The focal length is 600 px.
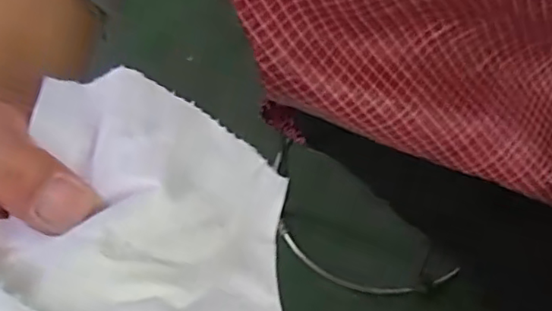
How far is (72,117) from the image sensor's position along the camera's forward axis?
0.234 metres

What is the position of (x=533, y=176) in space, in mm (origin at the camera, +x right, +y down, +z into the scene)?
(155, 12, 361)

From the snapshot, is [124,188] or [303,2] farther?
[303,2]

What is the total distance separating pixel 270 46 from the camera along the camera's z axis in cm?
28.6

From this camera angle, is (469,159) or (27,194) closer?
(27,194)

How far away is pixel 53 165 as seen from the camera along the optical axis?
19.9 centimetres

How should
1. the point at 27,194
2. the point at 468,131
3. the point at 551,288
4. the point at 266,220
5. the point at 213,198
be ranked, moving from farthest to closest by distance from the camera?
the point at 551,288, the point at 468,131, the point at 266,220, the point at 213,198, the point at 27,194

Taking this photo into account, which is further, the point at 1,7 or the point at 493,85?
the point at 493,85

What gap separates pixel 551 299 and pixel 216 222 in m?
0.373

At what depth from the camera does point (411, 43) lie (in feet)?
1.040

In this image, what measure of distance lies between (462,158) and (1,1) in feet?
0.855

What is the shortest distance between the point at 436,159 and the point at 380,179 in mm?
172

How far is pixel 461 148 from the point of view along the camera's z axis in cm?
34.3

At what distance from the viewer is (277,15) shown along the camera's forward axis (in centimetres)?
27.9

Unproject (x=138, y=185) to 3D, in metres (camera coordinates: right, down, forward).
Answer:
(-0.046, 0.010, 0.204)

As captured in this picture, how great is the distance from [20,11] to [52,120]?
0.111 metres

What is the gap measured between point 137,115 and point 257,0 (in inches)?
3.10

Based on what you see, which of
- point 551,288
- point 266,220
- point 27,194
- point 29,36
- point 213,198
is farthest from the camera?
point 551,288

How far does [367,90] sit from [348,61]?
1.8cm

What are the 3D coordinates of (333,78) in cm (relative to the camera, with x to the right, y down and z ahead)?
(2.9, -3.8, 30.4)

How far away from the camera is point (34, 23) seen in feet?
1.023

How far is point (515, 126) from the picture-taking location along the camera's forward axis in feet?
1.158

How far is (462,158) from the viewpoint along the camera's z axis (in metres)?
0.348
